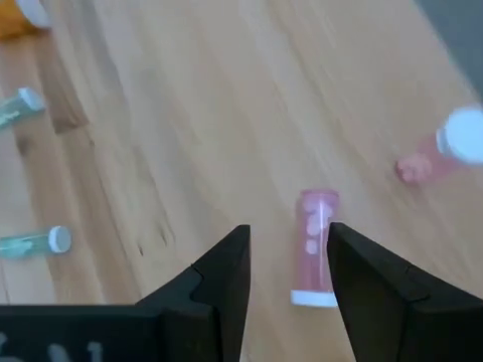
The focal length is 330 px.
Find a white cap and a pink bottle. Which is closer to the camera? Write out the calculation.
White cap: at (471, 134), depth: about 14.6 cm
Pink bottle: at (312, 292), depth: about 18.4 cm
Comparison: 14.6 < 18.4
Closer to the camera: white cap
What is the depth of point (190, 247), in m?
0.339
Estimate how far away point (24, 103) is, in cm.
35.4
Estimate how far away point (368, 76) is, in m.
0.220
